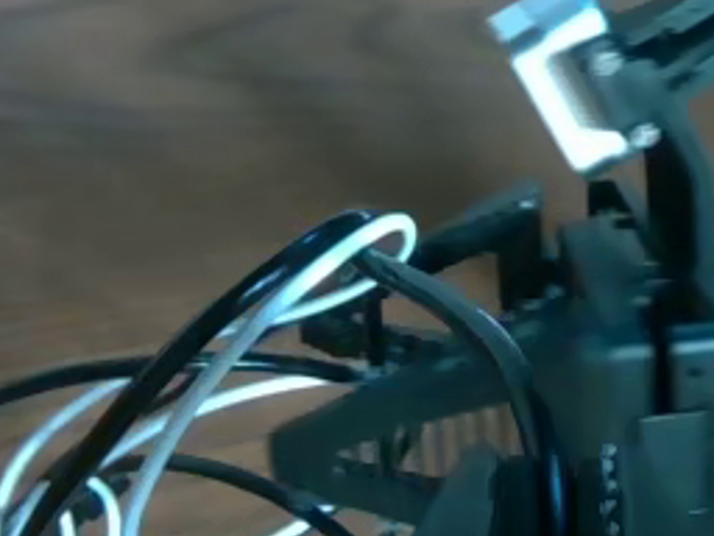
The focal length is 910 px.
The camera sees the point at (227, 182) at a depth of 51.0 centimeters.
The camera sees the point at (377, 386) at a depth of 20.9 centimeters.
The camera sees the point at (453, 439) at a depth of 20.4 centimeters.
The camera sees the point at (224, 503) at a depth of 44.1 centimeters.
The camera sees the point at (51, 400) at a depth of 43.0 centimeters.
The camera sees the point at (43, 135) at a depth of 47.7 centimeters.
